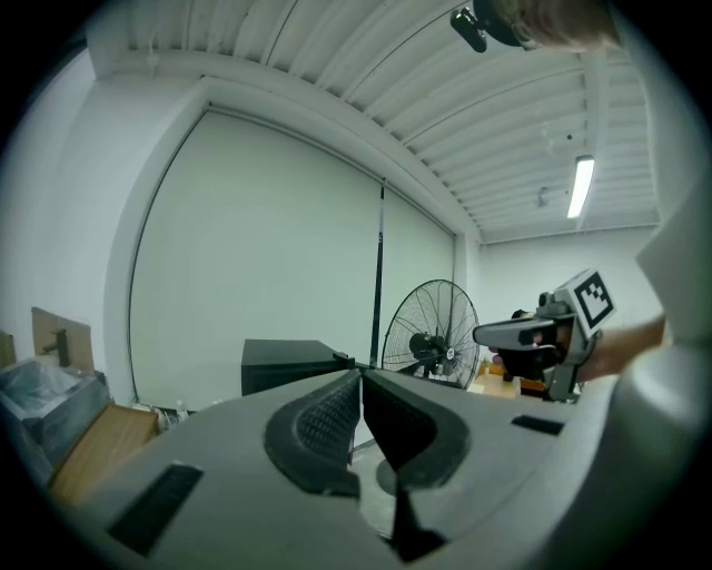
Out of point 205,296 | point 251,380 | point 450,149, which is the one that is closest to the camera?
point 251,380

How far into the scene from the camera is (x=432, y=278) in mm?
2019

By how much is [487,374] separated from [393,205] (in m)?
2.47

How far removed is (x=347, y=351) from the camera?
126.1 centimetres

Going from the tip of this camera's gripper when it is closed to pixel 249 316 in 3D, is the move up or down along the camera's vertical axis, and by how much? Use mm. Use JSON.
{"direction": "down", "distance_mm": 126}

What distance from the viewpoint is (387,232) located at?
5.192 feet

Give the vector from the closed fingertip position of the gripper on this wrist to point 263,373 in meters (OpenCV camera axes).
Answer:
(-0.294, 0.214, 0.330)

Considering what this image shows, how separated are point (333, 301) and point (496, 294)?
301.5cm

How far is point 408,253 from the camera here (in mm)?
1756

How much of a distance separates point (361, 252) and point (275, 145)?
3.568 feet

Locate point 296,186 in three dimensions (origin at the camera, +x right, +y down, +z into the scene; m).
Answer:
(-0.433, -0.720, 1.067)

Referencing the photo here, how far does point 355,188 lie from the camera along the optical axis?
4.536ft

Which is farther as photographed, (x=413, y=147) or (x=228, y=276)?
(x=413, y=147)

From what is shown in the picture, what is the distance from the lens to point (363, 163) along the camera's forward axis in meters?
1.38

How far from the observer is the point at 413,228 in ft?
6.06

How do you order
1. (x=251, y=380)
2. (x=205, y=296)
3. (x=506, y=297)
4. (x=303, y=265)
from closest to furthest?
(x=251, y=380), (x=205, y=296), (x=303, y=265), (x=506, y=297)

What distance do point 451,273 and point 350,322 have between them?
190.8 centimetres

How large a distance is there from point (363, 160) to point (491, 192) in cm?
178.7

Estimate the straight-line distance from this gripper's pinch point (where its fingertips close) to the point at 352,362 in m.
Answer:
0.52

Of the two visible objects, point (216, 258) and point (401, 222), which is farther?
point (401, 222)

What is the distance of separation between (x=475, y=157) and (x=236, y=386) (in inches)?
112.44

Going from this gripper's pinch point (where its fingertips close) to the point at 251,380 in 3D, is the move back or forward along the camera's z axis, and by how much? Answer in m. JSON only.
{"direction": "forward", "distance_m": 0.307}

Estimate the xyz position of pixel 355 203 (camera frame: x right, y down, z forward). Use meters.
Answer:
(-0.010, -0.727, 1.375)

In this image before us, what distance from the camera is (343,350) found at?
1.24 meters

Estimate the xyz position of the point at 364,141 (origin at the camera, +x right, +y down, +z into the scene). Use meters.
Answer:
(0.067, -1.251, 1.187)

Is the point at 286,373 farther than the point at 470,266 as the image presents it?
No

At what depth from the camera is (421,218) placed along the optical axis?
1.97m
